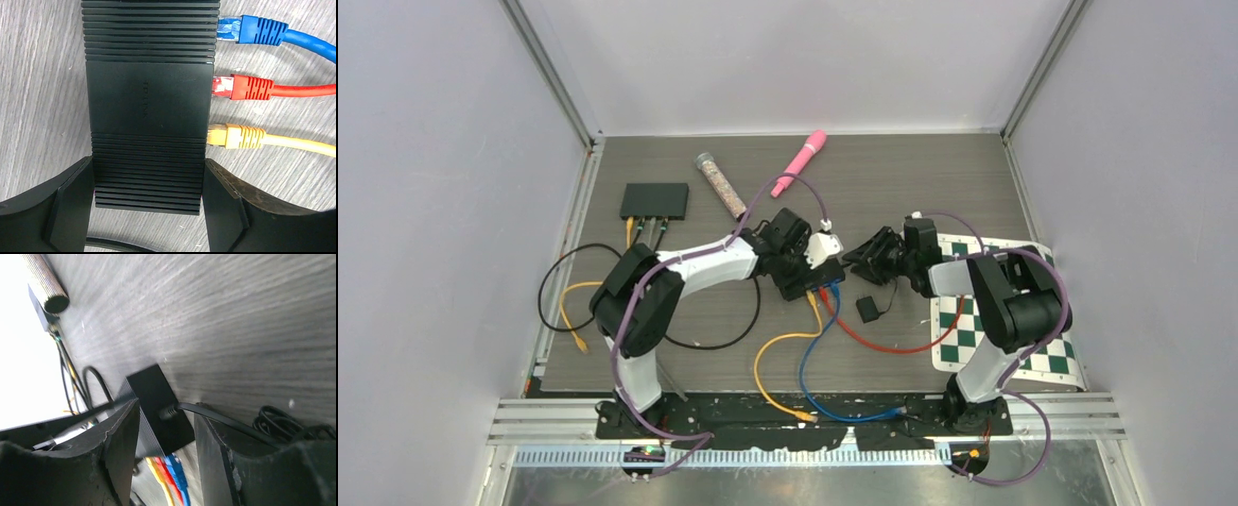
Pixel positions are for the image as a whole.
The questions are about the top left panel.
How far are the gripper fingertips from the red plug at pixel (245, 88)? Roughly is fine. 7 cm.
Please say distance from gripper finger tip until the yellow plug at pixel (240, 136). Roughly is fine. 6 cm.
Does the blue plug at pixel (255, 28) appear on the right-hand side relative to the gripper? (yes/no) Yes.
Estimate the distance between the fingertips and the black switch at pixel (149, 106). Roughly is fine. 4 cm.
